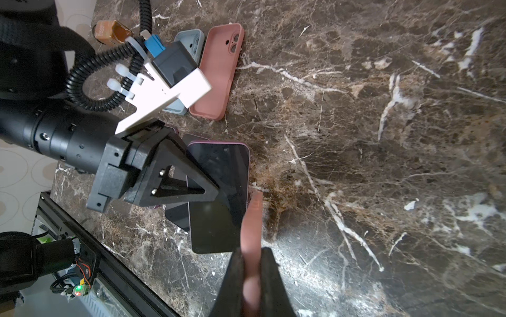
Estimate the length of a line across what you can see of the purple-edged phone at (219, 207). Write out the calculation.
True size ≈ 13.6 cm
Endpoints: (217, 141), (221, 252)
Size in the image = √((221 - 217)² + (252 - 141)²) = 111 px
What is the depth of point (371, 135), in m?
0.198
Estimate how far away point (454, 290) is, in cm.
15.8
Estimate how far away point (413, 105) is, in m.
0.185
